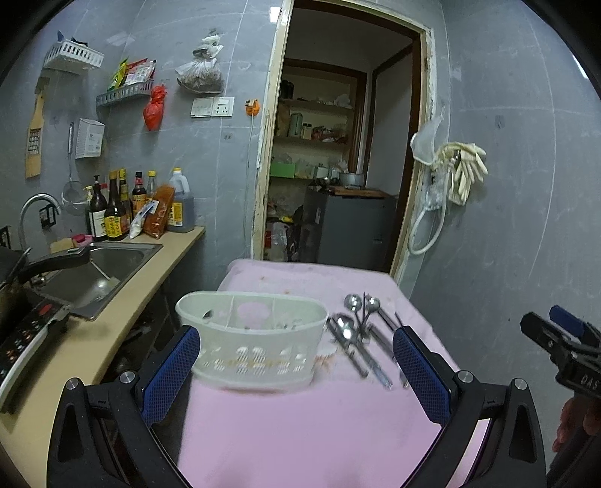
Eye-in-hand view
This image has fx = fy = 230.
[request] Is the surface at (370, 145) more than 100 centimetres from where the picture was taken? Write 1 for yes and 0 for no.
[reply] 1
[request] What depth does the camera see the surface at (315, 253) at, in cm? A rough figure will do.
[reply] 145 centimetres.
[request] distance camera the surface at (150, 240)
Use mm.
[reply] 717 millimetres.
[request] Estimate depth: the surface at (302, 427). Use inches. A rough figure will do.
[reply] 10 inches.
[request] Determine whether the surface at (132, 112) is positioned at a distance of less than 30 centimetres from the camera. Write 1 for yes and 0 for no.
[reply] 0
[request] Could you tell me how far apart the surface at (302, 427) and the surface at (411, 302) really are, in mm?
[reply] 1091 millimetres.
